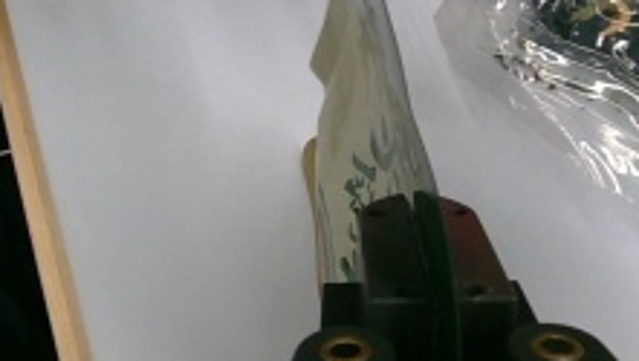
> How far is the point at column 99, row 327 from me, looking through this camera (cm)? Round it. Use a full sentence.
The point at column 99, row 327 sits 24 cm from the camera.
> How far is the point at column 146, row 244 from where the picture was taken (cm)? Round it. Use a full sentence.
Along the camera's viewing axis, the point at column 146, row 244 is 25 cm out.
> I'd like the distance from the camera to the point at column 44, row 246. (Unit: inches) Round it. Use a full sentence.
The estimated depth of the point at column 44, row 246 from the camera is 10 in.
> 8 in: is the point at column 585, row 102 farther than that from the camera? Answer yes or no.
yes
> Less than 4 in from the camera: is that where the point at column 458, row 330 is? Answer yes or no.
yes
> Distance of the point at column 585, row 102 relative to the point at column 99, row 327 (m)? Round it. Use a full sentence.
A string stretched from the point at column 99, row 327 to the point at column 585, row 102 would measure 0.21 m.
